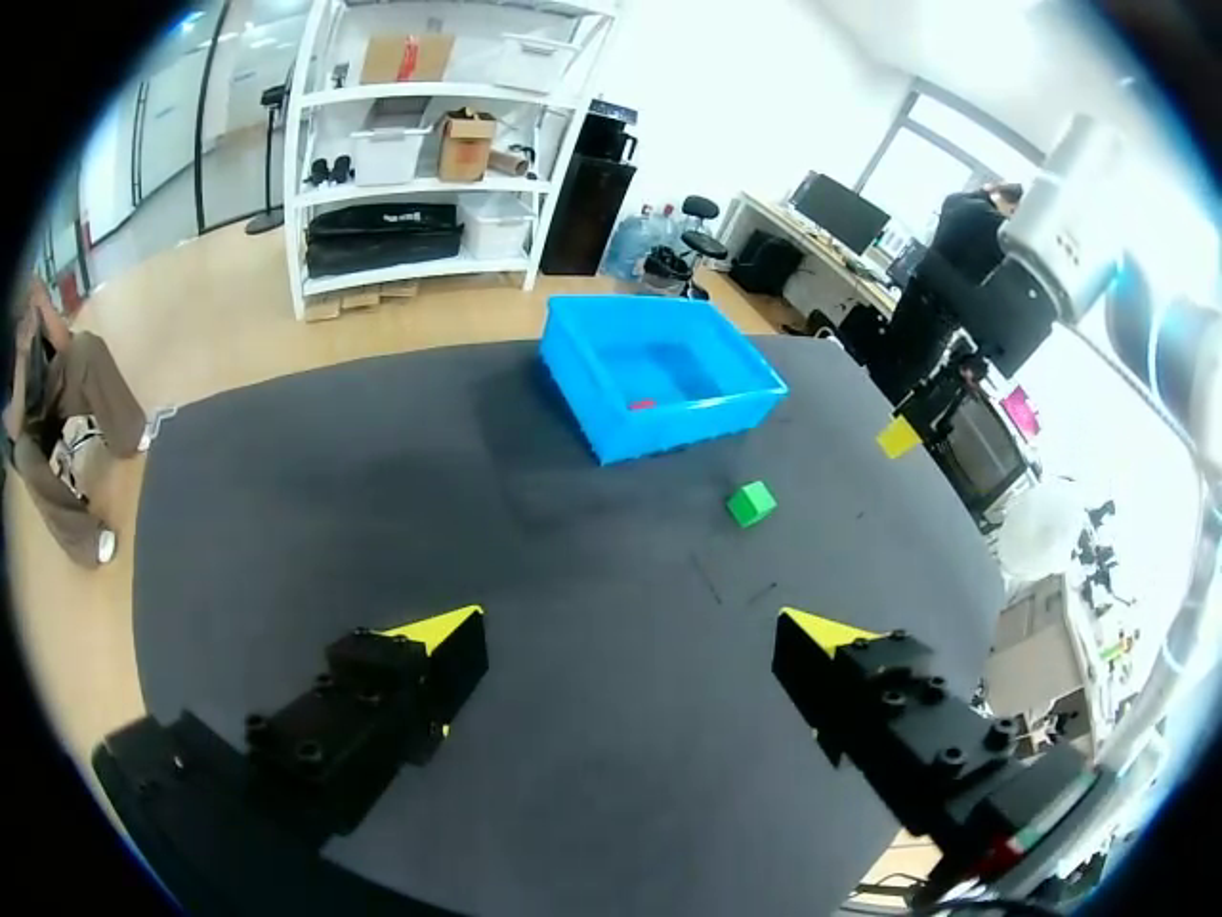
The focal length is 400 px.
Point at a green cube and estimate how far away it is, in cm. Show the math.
Location: (751, 505)
Edges: (730, 515), (770, 492)
Apparent size = sqrt((770 - 730)**2 + (515 - 492)**2) = 46 px
True size ~ 4.4 cm
Distance from the camera = focal length * true size / apparent size = 400 * 4.4 / 46 = 38.3 cm
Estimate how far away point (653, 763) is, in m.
0.215
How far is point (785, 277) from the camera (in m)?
2.721
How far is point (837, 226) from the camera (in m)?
2.006
